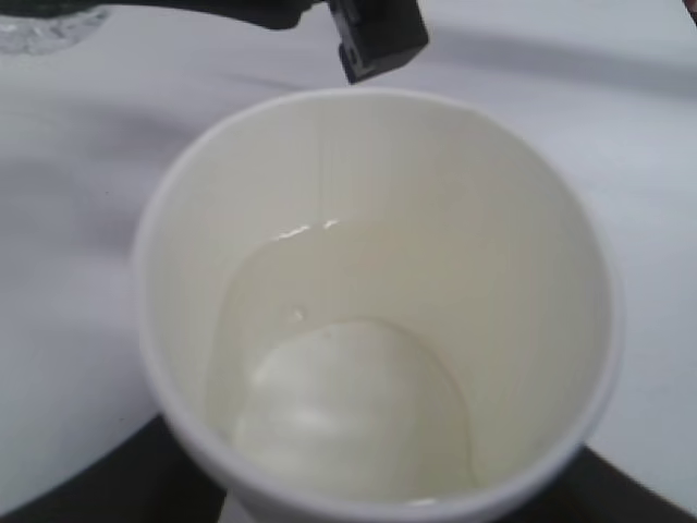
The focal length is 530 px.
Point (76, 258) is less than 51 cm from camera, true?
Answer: yes
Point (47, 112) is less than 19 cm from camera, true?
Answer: no
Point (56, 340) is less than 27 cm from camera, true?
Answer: yes
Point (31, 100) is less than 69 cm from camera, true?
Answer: yes
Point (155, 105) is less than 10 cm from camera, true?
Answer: no
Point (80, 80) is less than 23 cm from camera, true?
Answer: no
